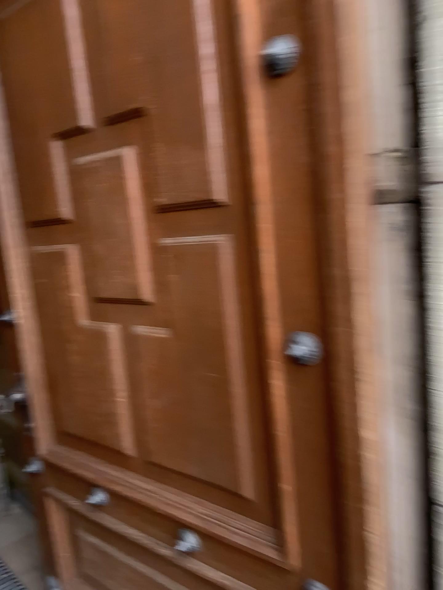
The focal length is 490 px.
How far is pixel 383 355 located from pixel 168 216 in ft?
1.83

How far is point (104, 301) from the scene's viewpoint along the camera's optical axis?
1334 millimetres

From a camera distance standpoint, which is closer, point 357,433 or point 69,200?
point 357,433

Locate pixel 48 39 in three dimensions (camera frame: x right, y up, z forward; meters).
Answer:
(-0.45, 0.65, 1.27)

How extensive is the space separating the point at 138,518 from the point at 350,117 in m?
1.18

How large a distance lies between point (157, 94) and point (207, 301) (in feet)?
1.51

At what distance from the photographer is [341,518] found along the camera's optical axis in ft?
3.06

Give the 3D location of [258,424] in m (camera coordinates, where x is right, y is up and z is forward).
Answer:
(0.08, -0.28, 1.05)

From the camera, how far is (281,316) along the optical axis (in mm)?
943

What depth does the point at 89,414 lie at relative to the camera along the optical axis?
4.78 ft

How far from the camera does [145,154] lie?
3.69 ft

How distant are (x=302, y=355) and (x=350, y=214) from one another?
286mm

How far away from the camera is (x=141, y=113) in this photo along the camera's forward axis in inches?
43.6

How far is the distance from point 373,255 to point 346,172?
0.49 ft

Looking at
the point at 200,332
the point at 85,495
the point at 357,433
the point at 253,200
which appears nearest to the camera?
the point at 357,433

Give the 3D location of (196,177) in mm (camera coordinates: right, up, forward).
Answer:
(-55, 242, 1030)

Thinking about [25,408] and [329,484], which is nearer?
[329,484]

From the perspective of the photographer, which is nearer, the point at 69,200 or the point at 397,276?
the point at 397,276

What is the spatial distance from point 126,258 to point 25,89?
1.88ft

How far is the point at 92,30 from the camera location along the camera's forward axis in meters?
1.15

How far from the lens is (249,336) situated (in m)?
1.03

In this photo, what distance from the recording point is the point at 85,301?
4.52ft

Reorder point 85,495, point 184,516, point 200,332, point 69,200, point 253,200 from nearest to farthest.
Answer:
point 253,200 < point 200,332 < point 184,516 < point 69,200 < point 85,495
